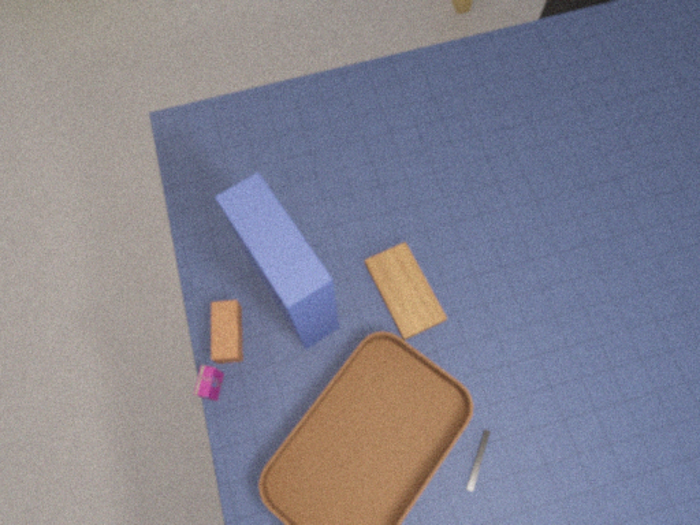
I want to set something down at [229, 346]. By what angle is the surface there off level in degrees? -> 0
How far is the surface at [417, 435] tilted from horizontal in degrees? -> 0
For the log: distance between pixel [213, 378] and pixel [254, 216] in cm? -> 26.0
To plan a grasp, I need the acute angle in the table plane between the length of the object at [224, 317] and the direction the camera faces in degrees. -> 4
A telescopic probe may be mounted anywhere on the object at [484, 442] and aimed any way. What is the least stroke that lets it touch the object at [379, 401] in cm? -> 2.8
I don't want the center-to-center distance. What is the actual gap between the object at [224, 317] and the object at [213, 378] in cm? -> 1.2
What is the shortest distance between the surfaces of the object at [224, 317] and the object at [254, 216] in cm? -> 4.7
